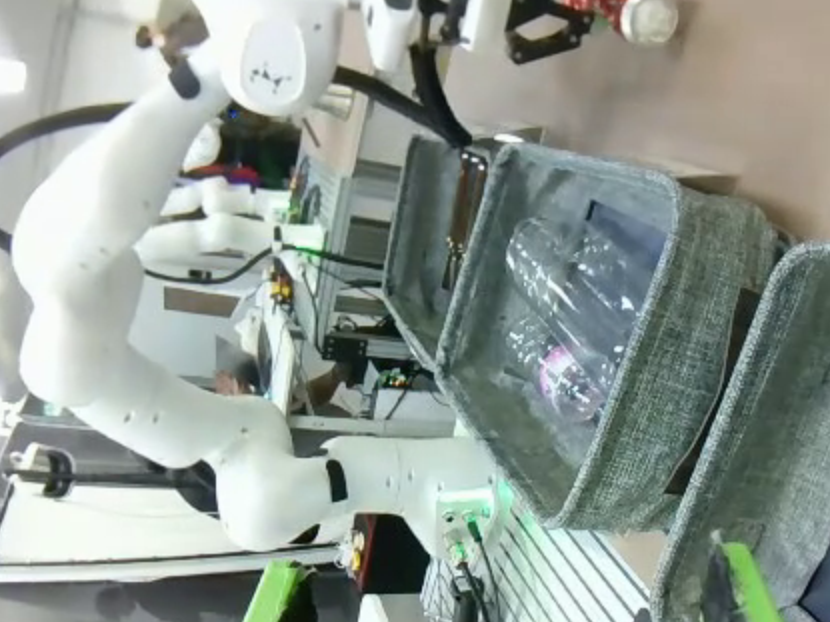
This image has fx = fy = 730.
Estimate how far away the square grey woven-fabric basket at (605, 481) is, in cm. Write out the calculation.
Real size ≈ 22.0 cm
Opposite edges: (532, 513), (648, 170)
Size in pixels = sqrt((648 - 532)^2 + (513 - 170)^2) = 362 px
Depth = focal length * real size / size in pixels = 730 * 22.0 / 362 = 44.4 cm
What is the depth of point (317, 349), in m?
2.40
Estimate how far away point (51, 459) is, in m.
2.13
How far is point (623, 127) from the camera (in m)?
0.59
